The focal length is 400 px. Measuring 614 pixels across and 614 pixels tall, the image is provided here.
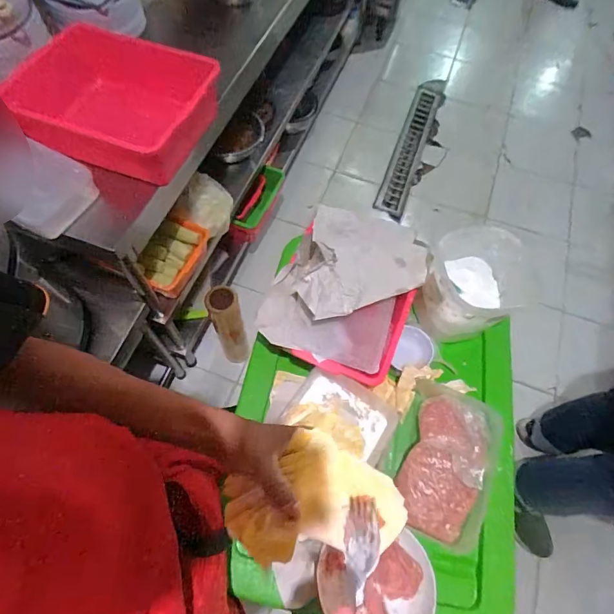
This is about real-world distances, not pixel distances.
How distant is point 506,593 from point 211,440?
0.56 m

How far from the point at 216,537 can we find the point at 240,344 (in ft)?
3.93

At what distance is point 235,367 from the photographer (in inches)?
65.88

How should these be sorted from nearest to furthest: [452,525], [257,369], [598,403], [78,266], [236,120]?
[452,525] → [257,369] → [78,266] → [236,120] → [598,403]

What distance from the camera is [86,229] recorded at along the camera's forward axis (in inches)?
41.83

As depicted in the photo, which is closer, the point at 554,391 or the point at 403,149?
the point at 554,391

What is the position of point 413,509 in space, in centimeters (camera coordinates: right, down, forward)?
(17.3, 32.9, 65.1)

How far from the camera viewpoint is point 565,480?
137.9 centimetres

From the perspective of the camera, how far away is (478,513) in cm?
64.2

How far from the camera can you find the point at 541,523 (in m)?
1.39

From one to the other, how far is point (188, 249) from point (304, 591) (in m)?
1.01

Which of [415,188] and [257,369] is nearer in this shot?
[257,369]

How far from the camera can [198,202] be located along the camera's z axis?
1268 mm

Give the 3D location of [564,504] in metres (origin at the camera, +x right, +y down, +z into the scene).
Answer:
(0.879, 0.674, 1.368)

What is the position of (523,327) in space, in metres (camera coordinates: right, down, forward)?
(1.018, 0.099, 1.882)

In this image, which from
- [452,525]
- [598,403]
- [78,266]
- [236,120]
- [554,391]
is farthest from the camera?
[554,391]

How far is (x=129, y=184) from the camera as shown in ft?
3.25

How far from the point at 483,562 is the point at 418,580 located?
4.61 inches

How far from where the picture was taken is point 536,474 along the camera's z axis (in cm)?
144.8

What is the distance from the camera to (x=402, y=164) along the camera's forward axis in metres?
2.35

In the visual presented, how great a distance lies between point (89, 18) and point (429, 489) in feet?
4.21

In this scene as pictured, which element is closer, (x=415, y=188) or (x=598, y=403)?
(x=598, y=403)

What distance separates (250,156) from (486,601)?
4.414 ft
